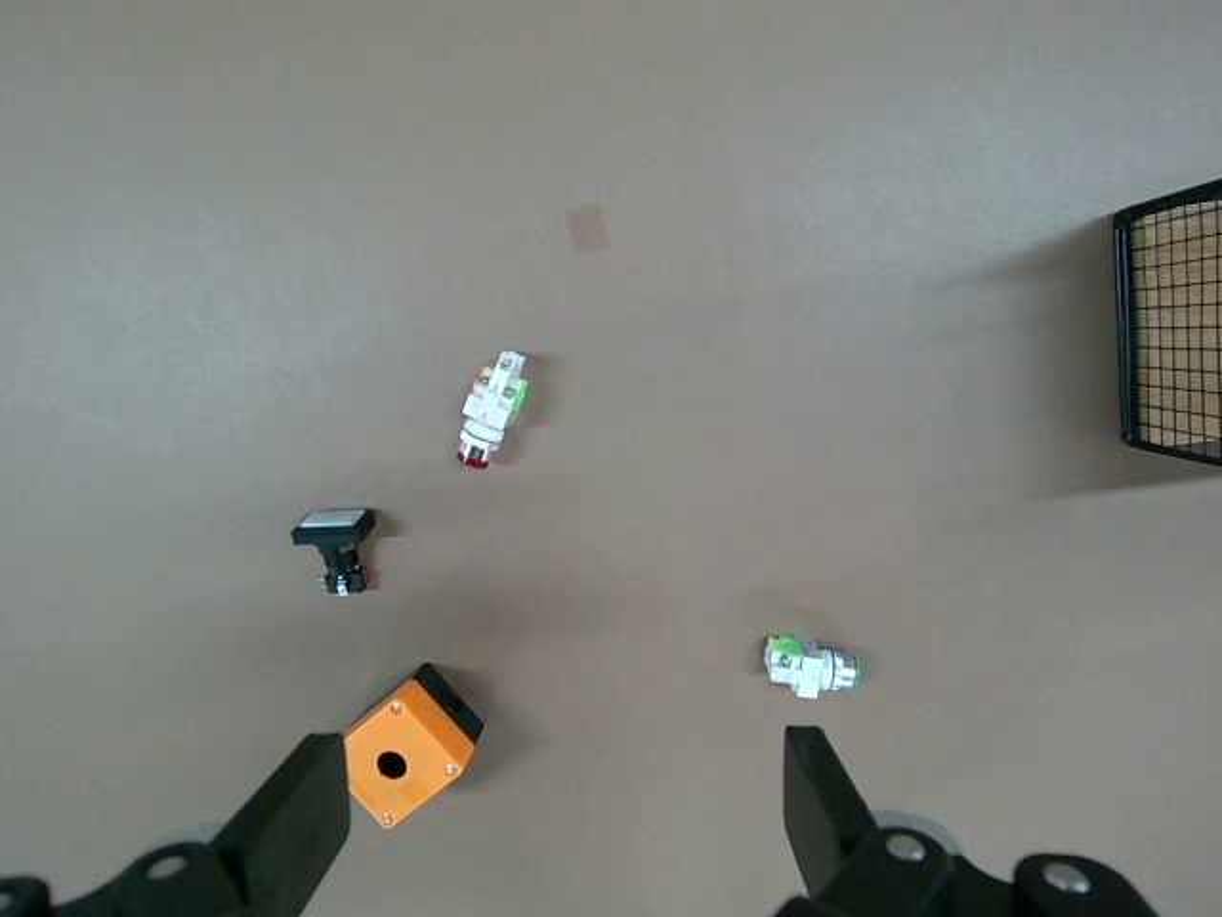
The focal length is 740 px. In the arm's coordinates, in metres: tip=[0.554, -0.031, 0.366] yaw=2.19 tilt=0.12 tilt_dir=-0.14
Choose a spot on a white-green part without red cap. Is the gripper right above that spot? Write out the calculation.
White-green part without red cap: at (812, 665)
Spot straight below the gripper: (646, 461)
Offset right in the picture ≈ 0.116 m
Offset up in the picture ≈ -0.138 m
Picture right, in the arm's axes = (cos(yaw), sin(yaw)) = (cos(2.19), sin(2.19)) = (-0.580, 0.814)
Picture up, in the arm's axes = (-sin(yaw), cos(yaw)) = (-0.814, -0.580)
Move = offset right × picture right + offset up × picture up = 0.116 × (-0.580, 0.814) + (-0.138) × (-0.814, -0.580) = (0.045, 0.174) m
Goal = tip + move = (0.554, -0.031) + (0.045, 0.174) = (0.599, 0.143) m
Distance to move = √(0.045² + 0.174²) = 0.180 m
Lined up (within 0.02 m)? 0.180 ≥ 0.02, so no
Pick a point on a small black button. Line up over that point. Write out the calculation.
Small black button: at (338, 543)
Spot straight below the gripper: (646, 461)
Offset right in the picture ≈ -0.217 m
Offset up in the picture ≈ -0.053 m
Picture right, in the arm's axes = (cos(yaw), sin(yaw)) = (cos(2.19), sin(2.19)) = (-0.580, 0.814)
Picture up, in the arm's axes = (-sin(yaw), cos(yaw)) = (-0.814, -0.580)
Move = offset right × picture right + offset up × picture up = -0.217 × (-0.580, 0.814) + (-0.053) × (-0.814, -0.580) = (0.169, -0.146) m
Goal = tip + move = (0.554, -0.031) + (0.169, -0.146) = (0.723, -0.177) m
Distance to move = √(0.169² + (-0.146)²) = 0.223 m
Lined up to begin with (within 0.02 m)? 0.223 ≥ 0.02, so no
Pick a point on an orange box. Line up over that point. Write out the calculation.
Orange box: at (409, 749)
Spot straight below the gripper: (646, 461)
Offset right in the picture ≈ -0.165 m
Offset up in the picture ≈ -0.193 m
Picture right, in the arm's axes = (cos(yaw), sin(yaw)) = (cos(2.19), sin(2.19)) = (-0.580, 0.814)
Picture up, in the arm's axes = (-sin(yaw), cos(yaw)) = (-0.814, -0.580)
Move = offset right × picture right + offset up × picture up = -0.165 × (-0.580, 0.814) + (-0.193) × (-0.814, -0.580) = (0.253, -0.022) m
Goal = tip + move = (0.554, -0.031) + (0.253, -0.022) = (0.807, -0.053) m
Distance to move = √(0.253² + (-0.022)²) = 0.254 m
Lined up to begin with (within 0.02 m)? 0.254 ≥ 0.02, so no
